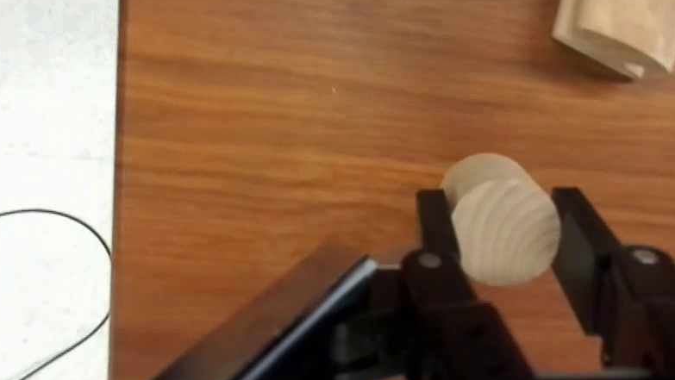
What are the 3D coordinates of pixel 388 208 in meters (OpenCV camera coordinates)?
(0.018, 0.006, 0.215)

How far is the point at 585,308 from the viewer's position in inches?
5.44

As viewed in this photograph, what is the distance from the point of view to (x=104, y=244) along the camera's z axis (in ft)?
3.479

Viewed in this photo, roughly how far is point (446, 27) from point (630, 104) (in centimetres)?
6.8

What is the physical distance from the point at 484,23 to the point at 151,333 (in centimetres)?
15.5

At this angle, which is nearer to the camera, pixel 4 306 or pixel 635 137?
pixel 635 137

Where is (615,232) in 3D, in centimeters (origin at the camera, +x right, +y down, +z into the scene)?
(9.5, 1.5, 20.9)

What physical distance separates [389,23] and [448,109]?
35 mm

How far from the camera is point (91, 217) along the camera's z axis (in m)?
1.060

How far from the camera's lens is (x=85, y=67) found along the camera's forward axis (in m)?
1.038

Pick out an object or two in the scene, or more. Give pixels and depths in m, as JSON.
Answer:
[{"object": "floor", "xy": [4, 109], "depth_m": 1.058}]

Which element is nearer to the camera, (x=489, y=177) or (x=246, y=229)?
(x=489, y=177)

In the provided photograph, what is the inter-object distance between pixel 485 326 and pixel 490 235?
0.064 metres

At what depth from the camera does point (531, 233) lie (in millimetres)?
157

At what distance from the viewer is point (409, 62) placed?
8.33 inches

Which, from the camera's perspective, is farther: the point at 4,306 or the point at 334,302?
the point at 4,306

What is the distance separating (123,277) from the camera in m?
0.225

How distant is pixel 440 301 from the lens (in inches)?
4.25
